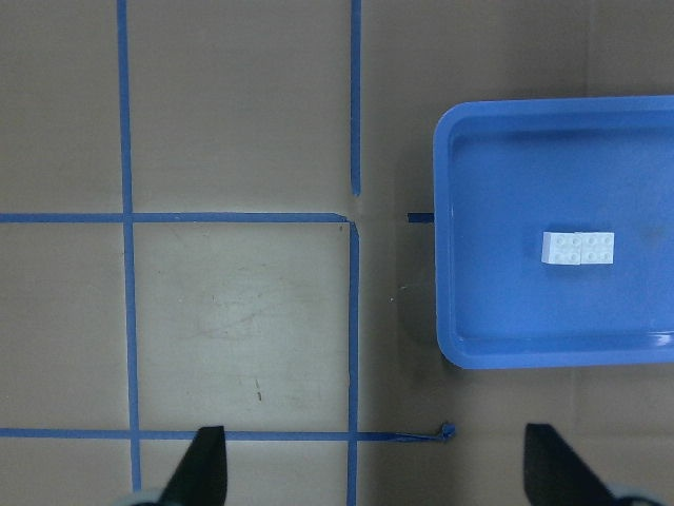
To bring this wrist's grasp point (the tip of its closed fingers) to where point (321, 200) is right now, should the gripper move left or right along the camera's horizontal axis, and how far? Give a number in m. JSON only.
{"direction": "left", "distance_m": 0.031}

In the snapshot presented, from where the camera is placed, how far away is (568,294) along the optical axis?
20.52 inches

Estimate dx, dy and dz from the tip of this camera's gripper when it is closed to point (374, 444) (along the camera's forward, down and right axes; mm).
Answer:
(377, 151, 26)

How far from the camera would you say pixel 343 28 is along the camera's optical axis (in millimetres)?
500

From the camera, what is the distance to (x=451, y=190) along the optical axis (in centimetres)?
51.2

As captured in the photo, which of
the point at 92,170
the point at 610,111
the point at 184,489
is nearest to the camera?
the point at 184,489

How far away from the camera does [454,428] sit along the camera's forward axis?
53.5cm

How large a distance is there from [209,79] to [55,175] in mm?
192

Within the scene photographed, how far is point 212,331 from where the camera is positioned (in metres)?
0.529

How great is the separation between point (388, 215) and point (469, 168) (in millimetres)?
97

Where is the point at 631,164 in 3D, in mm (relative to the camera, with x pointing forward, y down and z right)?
(507, -94, 303)

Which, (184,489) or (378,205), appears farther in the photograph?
(378,205)

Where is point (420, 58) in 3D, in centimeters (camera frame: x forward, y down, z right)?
(50.1, -20.2, 8.3)

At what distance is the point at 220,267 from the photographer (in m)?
0.522

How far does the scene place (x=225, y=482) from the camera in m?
0.145

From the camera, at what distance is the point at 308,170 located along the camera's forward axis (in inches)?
20.18

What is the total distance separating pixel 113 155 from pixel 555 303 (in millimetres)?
494

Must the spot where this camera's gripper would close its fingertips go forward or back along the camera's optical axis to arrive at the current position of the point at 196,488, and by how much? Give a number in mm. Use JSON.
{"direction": "back", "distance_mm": 45}

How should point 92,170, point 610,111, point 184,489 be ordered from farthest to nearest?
point 92,170 > point 610,111 > point 184,489

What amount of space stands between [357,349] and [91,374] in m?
0.293

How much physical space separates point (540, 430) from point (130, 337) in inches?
19.13

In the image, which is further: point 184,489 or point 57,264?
point 57,264

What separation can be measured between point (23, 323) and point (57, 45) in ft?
0.972

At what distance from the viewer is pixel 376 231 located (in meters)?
0.517

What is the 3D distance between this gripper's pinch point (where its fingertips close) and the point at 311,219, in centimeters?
37.2

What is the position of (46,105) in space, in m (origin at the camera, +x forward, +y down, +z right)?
(0.509, -0.156, -0.306)
